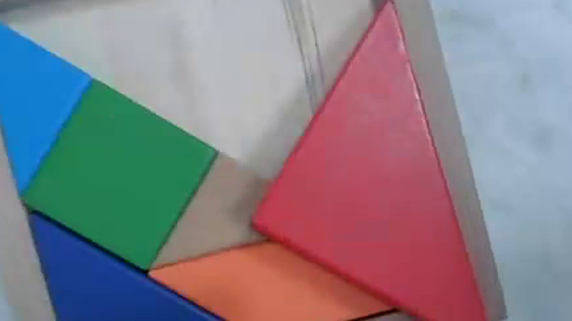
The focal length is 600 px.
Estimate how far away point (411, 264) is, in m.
0.153
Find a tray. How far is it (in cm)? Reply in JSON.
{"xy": [4, 256], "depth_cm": 15.2}
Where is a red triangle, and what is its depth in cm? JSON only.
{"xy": [374, 201], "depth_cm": 15.3}
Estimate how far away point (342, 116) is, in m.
0.152
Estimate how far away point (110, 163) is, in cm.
15.2
